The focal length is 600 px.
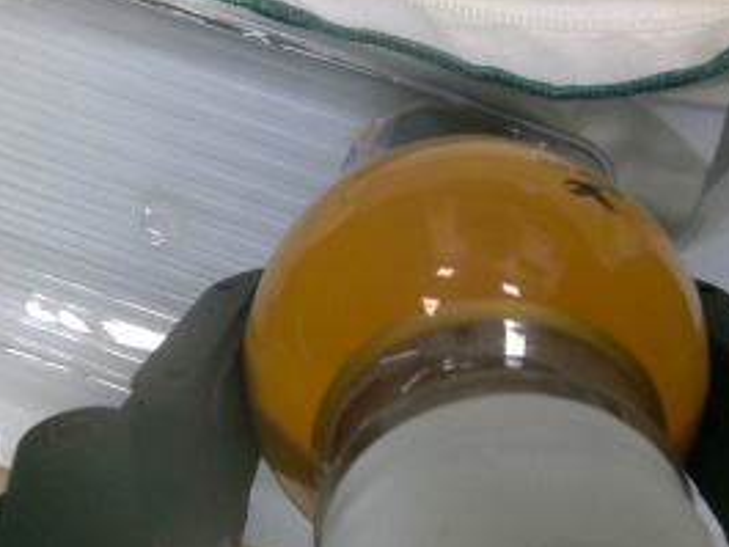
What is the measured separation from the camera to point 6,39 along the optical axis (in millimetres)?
210

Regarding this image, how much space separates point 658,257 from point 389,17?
59mm

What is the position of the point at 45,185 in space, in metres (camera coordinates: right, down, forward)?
(-0.117, -0.032, 0.226)

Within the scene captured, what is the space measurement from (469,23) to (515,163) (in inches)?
1.43

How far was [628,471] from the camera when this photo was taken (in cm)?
5.3

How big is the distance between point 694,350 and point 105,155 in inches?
7.93

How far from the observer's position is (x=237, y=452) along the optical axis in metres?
0.086

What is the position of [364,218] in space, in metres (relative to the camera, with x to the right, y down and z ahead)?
(0.000, -0.007, 0.079)

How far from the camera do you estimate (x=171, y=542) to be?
3.09 inches

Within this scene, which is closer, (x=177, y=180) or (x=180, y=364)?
(x=180, y=364)

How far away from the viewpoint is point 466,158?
0.267ft

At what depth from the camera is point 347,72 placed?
193 millimetres

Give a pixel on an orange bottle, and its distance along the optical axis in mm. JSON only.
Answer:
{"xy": [477, 295], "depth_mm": 73}

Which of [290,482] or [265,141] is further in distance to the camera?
[265,141]

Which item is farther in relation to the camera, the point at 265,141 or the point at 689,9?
the point at 265,141

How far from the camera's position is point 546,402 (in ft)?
0.198

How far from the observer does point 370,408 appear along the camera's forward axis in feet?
0.224

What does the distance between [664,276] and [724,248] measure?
13.8 cm
